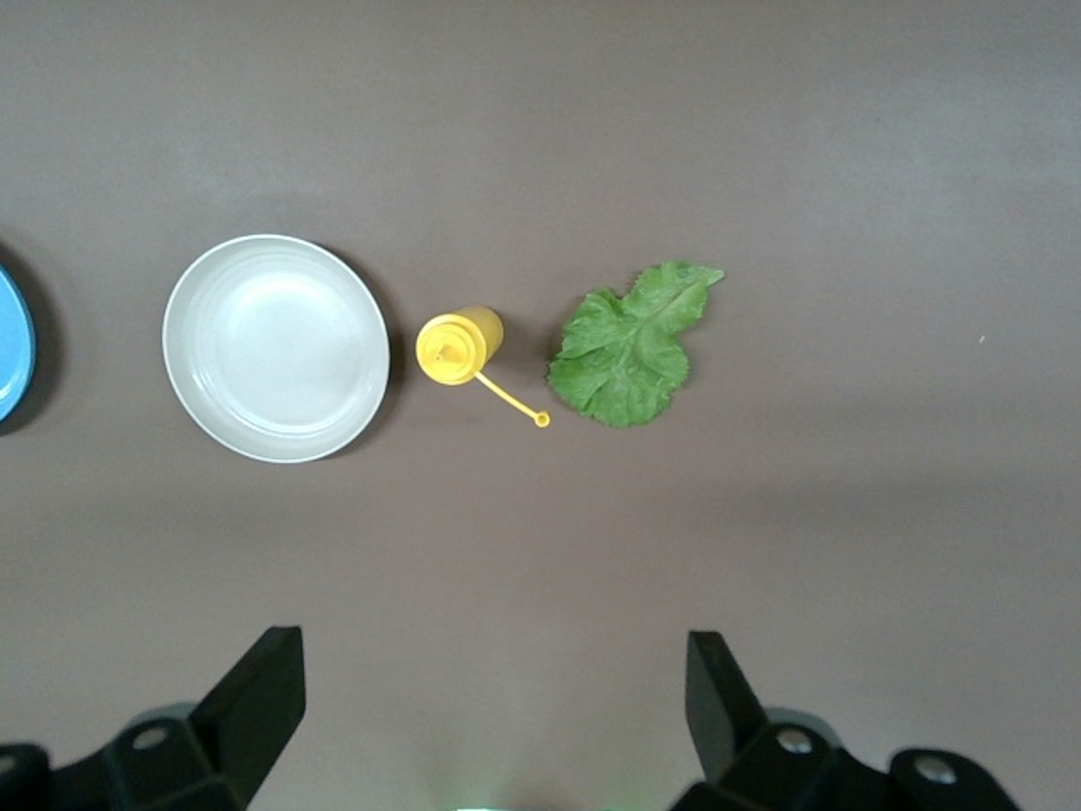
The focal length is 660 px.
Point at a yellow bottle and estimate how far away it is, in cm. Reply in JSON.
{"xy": [460, 342], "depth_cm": 43.3}
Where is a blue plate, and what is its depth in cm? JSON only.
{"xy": [17, 328], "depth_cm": 57.6}
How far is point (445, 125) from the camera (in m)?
0.543
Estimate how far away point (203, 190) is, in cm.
56.0
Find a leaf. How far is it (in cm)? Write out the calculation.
Pixel: (617, 370)
Edge pixels: (599, 422), (658, 265)
Size in pixels = sqrt((658 - 599)^2 + (422 - 265)^2) = 168 px
True size ≈ 14.6 cm
Distance from the camera = focal length * true size / size in pixels = 660 * 14.6 / 168 = 57.4 cm
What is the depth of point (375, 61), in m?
0.533
